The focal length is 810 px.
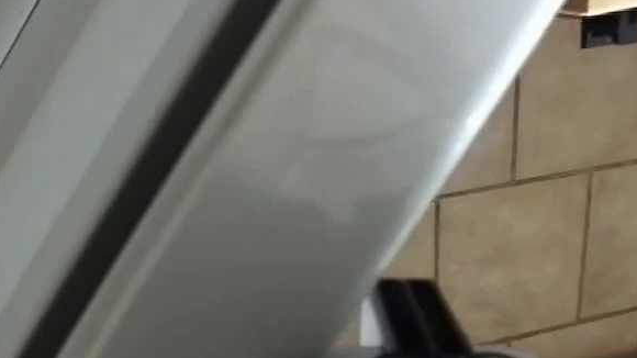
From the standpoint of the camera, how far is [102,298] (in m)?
0.122

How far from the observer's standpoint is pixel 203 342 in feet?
0.414

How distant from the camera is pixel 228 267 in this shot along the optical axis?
0.124 meters

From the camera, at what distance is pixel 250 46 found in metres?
0.118

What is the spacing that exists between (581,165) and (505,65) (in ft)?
4.670

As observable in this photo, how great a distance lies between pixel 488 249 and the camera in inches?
57.59

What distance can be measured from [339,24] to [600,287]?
157.9 cm

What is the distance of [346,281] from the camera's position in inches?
5.19

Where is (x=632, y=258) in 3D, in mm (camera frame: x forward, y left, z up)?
(1595, -597, -156)

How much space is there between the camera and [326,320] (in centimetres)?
13.2

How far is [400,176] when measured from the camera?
12.9cm

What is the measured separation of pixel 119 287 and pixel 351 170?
0.132ft

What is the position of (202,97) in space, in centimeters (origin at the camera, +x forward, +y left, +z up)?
(11.9, 1.7, 1.2)

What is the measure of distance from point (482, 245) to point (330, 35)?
1377 mm

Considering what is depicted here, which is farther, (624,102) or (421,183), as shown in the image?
(624,102)

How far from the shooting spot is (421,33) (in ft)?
0.401

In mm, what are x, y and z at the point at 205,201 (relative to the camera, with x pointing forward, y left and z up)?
(119, 17, -3)

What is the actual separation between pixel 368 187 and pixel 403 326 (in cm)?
3.1

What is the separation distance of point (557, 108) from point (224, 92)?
4.518ft

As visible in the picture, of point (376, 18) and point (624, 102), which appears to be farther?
point (624, 102)
